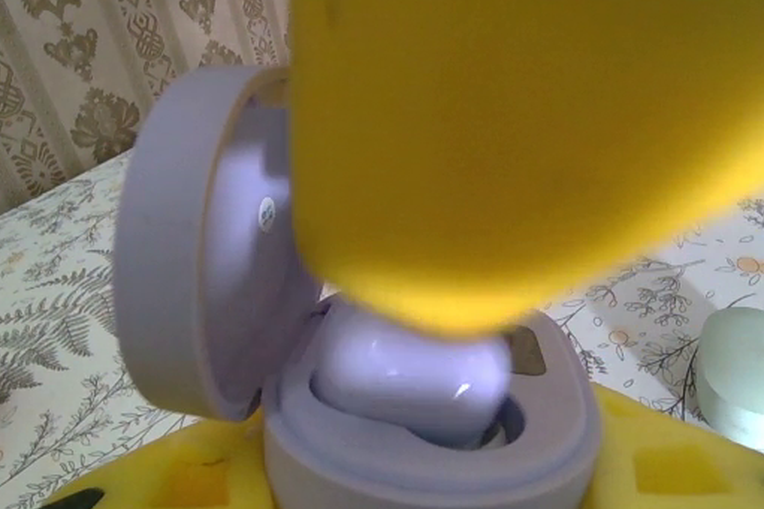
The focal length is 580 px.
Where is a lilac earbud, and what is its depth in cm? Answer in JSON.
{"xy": [382, 370], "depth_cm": 5.9}
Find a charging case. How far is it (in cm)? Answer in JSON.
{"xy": [219, 306], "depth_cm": 6.5}
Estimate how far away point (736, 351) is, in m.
0.232
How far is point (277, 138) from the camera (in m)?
0.084
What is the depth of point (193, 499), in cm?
6.5
